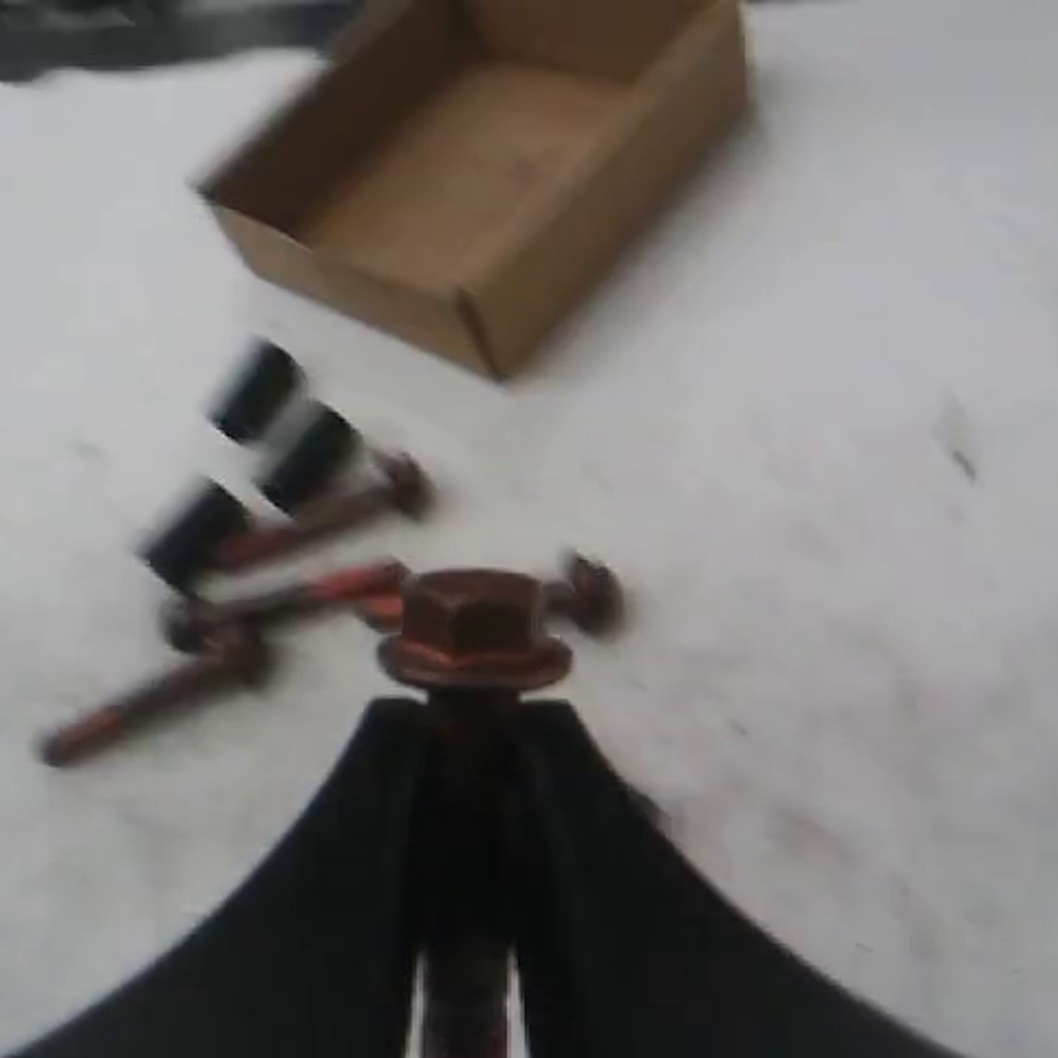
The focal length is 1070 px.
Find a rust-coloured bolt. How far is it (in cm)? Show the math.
Position in the image: (234, 662)
Endpoints: (39, 757), (262, 646)
Span in the image = √((262 - 39)² + (757 - 646)²) = 249 px
Physical span ≈ 7.4 cm
Depth = focal length · physical span / span in the image = 1070 · 7.4 / 249 = 31.8 cm
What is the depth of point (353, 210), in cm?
46.2
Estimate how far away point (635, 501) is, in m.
0.319
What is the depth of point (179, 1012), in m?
0.063
